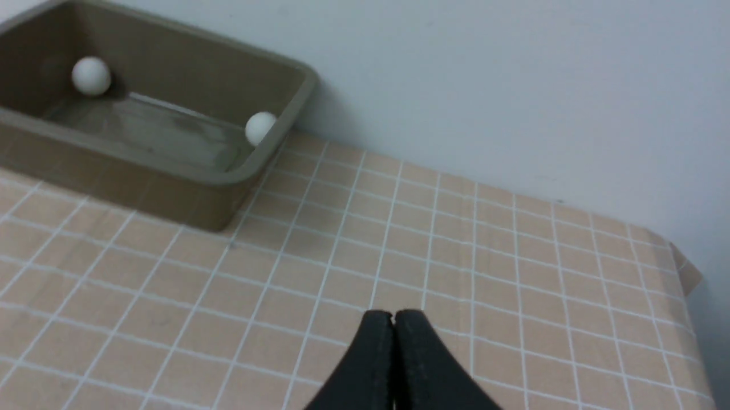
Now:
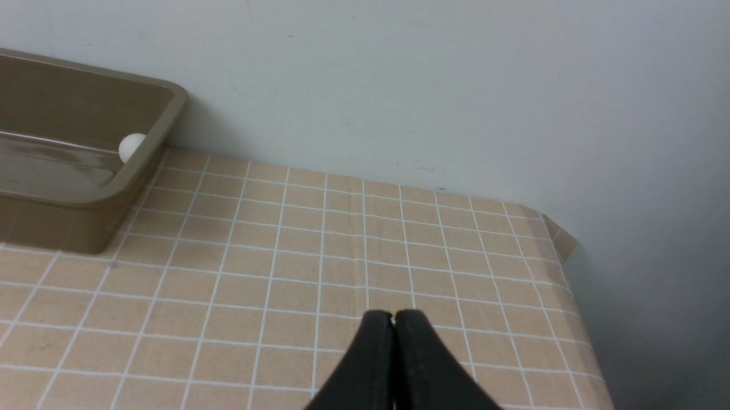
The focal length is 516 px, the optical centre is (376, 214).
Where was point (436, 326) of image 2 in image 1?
[543, 355]
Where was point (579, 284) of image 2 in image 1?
[695, 319]
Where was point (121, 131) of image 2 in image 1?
[250, 109]
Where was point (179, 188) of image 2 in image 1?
[295, 172]
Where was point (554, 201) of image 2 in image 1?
[686, 230]
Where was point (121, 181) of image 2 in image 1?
[252, 165]
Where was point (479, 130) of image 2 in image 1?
[614, 145]
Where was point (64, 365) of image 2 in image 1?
[179, 344]
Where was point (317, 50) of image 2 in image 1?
[451, 44]
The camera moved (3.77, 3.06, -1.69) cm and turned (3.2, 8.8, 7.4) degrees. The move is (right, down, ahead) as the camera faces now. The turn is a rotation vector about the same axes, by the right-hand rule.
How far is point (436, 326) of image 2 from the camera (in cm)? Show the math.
Match in image 1: (543, 355)
Lens distortion: small
Corrected for the turn = (543, 355) rotated by (-3.2, -8.8, -7.4) degrees = (479, 363)
Parallax in x = 479 - 436 = 43 px
Pixels from centre = 479 - 376 = 103 px
Depth = (focal length · move right - pixels from centre · move ahead) / parallax = (516 · 3.77 - 103 · (-1.69)) / 43 = (1945.32 - (-174.07)) / 43 = 2119.39 / 43 = 49.3 cm
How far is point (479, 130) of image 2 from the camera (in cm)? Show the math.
Match in image 1: (614, 145)
Lens distortion: small
Corrected for the turn = (614, 145) rotated by (-3.2, -8.8, -7.4) degrees = (514, 154)
Parallax in x = 514 - 479 = 35 px
Pixels from centre = 514 - 376 = 138 px
Depth = (focal length · move right - pixels from centre · move ahead) / parallax = (516 · 3.77 - 138 · (-1.69)) / 35 = (1945.32 - (-233.22)) / 35 = 2178.54 / 35 = 62.2 cm
